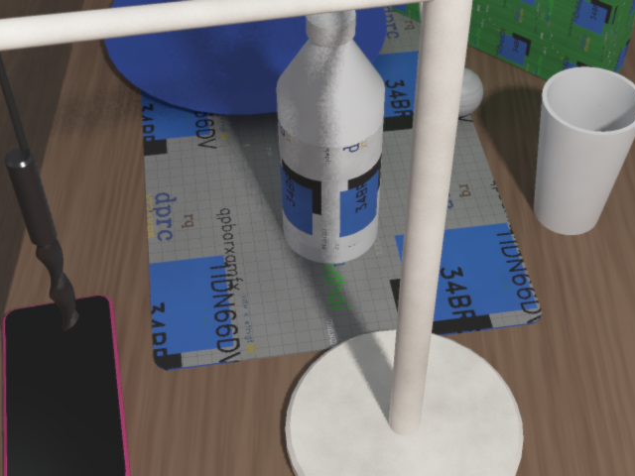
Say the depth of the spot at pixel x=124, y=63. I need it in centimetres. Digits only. 86
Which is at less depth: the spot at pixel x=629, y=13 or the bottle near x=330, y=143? bottle near x=330, y=143
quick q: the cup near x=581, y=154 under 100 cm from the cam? yes
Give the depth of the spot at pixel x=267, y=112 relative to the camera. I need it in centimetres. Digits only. 82
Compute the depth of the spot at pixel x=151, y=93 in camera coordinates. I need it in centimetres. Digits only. 83
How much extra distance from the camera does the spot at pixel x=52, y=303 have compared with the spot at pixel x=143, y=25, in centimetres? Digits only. 38
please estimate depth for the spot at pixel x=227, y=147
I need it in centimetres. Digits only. 82
